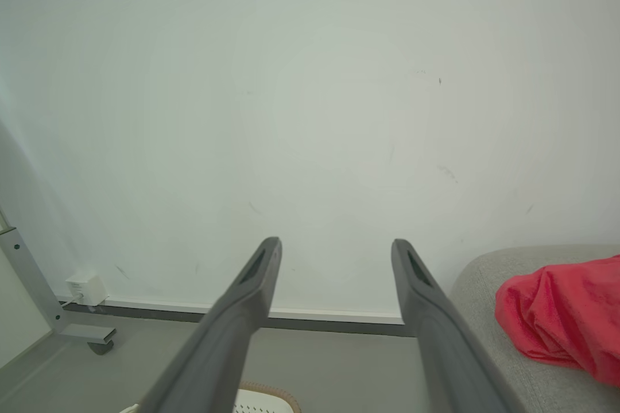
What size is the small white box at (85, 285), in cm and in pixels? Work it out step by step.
Actual size: about 10.5 cm
Opposite edges: (80, 274), (94, 305)
Size in the image = sqrt((94 - 80)^2 + (305 - 274)^2) = 34 px
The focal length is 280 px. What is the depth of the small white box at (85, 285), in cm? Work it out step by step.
Depth = focal length * actual size / size in the image = 280 * 10.5 / 34 = 86.5 cm
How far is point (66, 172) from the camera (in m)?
0.70
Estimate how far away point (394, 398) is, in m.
0.59
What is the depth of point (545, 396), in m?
0.24
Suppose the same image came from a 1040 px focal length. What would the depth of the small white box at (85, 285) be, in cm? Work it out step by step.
Depth = focal length * actual size / size in the image = 1040 * 10.5 / 34 = 321.2 cm
